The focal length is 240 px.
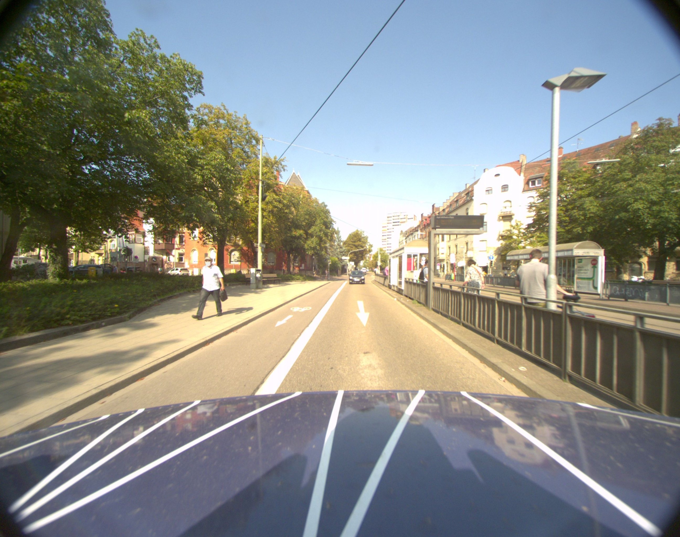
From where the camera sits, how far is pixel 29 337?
4341mm

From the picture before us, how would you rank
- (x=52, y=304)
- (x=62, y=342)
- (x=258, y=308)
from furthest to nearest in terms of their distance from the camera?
(x=258, y=308)
(x=52, y=304)
(x=62, y=342)

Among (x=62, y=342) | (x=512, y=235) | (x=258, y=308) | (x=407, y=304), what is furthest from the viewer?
(x=512, y=235)

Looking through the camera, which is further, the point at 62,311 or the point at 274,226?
the point at 274,226

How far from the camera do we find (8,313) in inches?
172

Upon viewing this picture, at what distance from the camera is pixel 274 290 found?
16229mm

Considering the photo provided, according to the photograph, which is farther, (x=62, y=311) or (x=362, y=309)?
(x=362, y=309)

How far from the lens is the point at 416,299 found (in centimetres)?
986

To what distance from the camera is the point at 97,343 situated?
4789mm

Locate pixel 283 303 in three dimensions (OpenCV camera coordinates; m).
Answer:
(-2.59, 1.48, 10.80)

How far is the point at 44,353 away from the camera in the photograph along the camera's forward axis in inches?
164

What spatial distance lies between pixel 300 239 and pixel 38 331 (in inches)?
1004

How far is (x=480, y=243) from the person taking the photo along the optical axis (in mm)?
44575

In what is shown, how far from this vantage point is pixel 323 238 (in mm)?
27904

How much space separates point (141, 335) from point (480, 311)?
728 cm

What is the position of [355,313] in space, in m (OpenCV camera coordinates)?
(0.54, 1.55, 8.82)

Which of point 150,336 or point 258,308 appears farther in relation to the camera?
point 258,308

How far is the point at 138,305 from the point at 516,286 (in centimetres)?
989

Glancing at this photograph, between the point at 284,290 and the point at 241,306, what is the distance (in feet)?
22.3

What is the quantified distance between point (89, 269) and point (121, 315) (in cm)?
3260

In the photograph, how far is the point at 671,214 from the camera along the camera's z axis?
1731 cm

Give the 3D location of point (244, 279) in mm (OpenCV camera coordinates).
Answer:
(-7570, 620, 18681)

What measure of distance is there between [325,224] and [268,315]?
2317cm
